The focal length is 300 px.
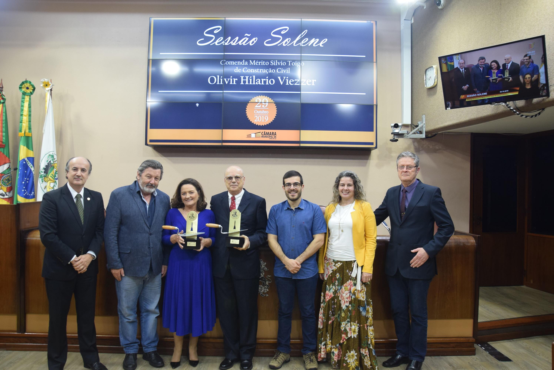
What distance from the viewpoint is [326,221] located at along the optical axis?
249 cm

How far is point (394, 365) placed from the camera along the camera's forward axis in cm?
251

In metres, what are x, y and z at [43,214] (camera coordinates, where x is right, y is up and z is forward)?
(-1.71, -0.22, 2.18)

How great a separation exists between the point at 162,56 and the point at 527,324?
5.32 metres

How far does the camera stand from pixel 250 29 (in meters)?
3.99

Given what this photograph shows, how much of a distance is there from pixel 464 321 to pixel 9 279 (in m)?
4.25

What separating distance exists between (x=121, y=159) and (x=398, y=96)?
4.06 m

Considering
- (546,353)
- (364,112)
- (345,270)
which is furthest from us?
(364,112)

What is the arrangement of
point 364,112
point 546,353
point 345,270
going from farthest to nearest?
point 364,112, point 546,353, point 345,270

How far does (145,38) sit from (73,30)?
100cm

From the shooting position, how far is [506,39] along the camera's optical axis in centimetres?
281

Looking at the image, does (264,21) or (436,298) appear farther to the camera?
(264,21)

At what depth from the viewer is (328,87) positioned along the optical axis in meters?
3.95

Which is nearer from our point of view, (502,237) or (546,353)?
(546,353)

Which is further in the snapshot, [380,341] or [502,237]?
[502,237]

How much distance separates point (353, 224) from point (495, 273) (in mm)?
3497

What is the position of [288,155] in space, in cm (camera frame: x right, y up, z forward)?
(17, 41, 419)

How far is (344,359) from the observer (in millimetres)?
2328

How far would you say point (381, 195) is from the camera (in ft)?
14.0

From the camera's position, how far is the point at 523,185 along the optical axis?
4496mm

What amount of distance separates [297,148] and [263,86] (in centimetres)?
94

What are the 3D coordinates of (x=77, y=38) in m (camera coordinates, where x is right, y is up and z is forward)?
(-2.83, 2.08, 4.21)

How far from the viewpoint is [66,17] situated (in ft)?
13.8
